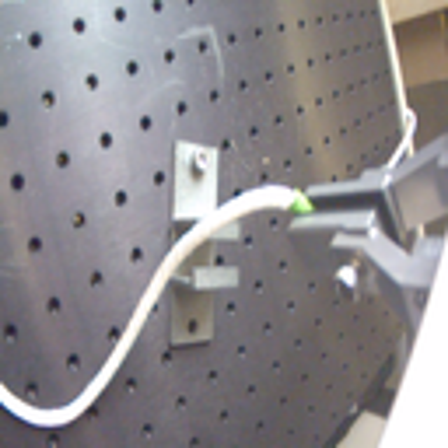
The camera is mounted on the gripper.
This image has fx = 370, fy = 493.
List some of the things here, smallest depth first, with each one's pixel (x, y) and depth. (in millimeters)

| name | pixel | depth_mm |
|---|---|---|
| silver metal bracket | [201, 278] | 186 |
| brown cardboard box | [421, 40] | 843 |

